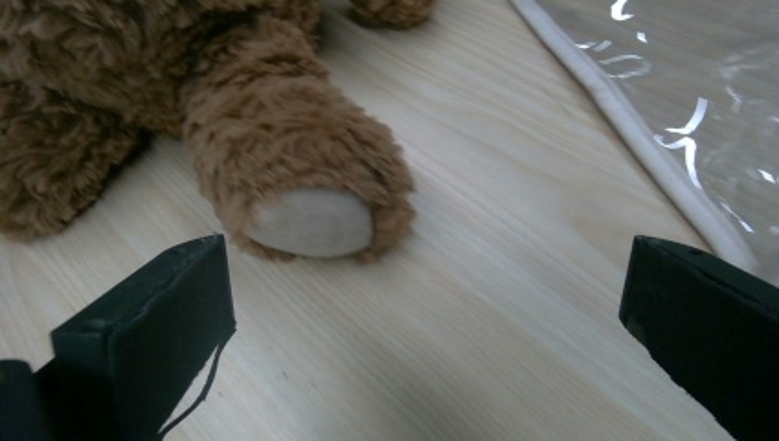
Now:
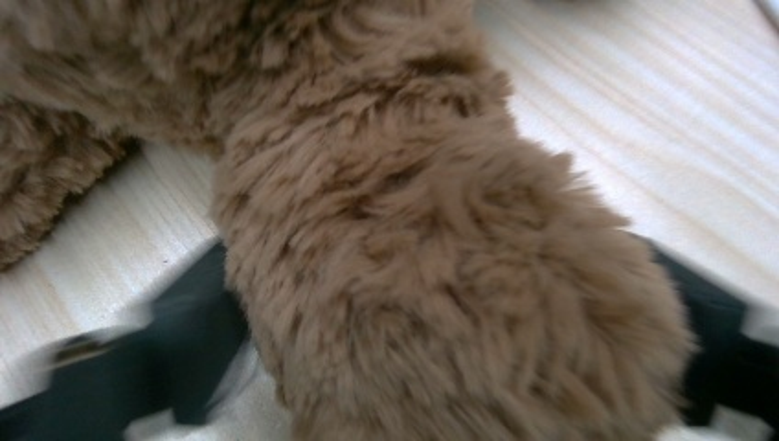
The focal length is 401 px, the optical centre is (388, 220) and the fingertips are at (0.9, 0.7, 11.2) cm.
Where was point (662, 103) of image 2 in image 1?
[462, 80]
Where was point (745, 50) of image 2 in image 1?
[515, 46]
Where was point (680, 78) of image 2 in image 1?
[475, 65]
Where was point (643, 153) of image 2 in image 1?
[451, 108]
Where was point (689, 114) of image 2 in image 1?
[479, 84]
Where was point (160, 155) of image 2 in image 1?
[165, 147]
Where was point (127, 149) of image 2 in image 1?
[142, 141]
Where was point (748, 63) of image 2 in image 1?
[517, 53]
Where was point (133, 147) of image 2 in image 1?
[145, 140]
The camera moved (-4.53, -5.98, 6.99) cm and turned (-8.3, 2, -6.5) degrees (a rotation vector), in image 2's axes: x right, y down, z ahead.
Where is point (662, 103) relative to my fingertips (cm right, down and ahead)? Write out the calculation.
Same point in image 1: (462, 80)
Lens distortion: small
Corrected for the turn = (462, 80) rotated by (8.3, -2, 6.5) degrees = (471, 22)
Disparity in x = 471 - 662 = -191 px
Pixels from centre = 471 - 388 = 83 px
Depth = (focal length · move right - pixels from centre · move ahead) / disparity = (401 · (-4.53) - 83 · 6.99) / (-191) = (-1816.53 - 580.17) / (-191) = -2396.7 / (-191) = 12.5 cm
Right of the camera = (x - centre x) · depth / focal length = (662 - 388) · 12.5 / 401 = 8.5 cm
Down from the camera = (y - centre y) · depth / focal length = (103 - 220) · 12.5 / 401 = -3.6 cm
From the fingertips = (right, down, depth) - fingertips = (8.5, -3.6, 12.5) - (0.9, 0.7, 11.2) = (7.6, -4.3, 1.3) cm
Between the fingers? no
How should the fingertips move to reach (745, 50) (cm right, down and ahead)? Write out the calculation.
Same point in image 1: (515, 46)
Lens distortion: small
Corrected for the turn = (515, 46) rotated by (8.3, -2, 6.5) degrees = (532, -9)
Disparity in x = 532 - 745 = -213 px
Pixels from centre = 532 - 388 = 144 px
Depth = (focal length · move right - pixels from centre · move ahead) / disparity = (401 · (-4.53) - 144 · 6.99) / (-213) = (-1816.53 - 1006.56) / (-213) = -2823.09 / (-213) = 13.3 cm
Right of the camera = (x - centre x) · depth / focal length = (745 - 388) · 13.3 / 401 = 11.8 cm
Down from the camera = (y - centre y) · depth / focal length = (50 - 220) · 13.3 / 401 = -5.6 cm
From the fingertips = (right, down, depth) - fingertips = (11.8, -5.6, 13.3) - (0.9, 0.7, 11.2) = (10.9, -6.3, 2.1) cm
Between the fingers? no
